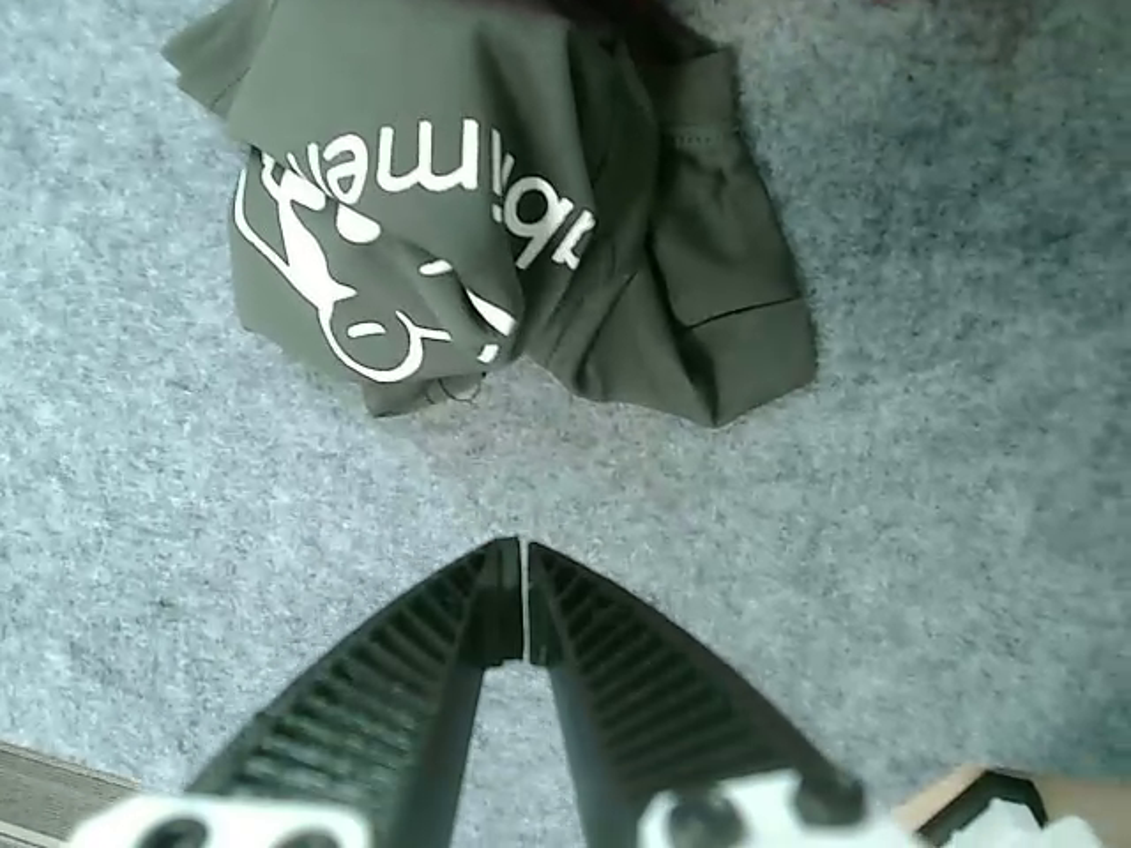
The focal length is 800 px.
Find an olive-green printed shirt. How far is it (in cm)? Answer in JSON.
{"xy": [478, 195], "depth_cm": 14.8}
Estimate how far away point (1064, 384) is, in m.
0.216
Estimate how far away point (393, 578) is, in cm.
26.9
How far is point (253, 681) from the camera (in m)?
0.288
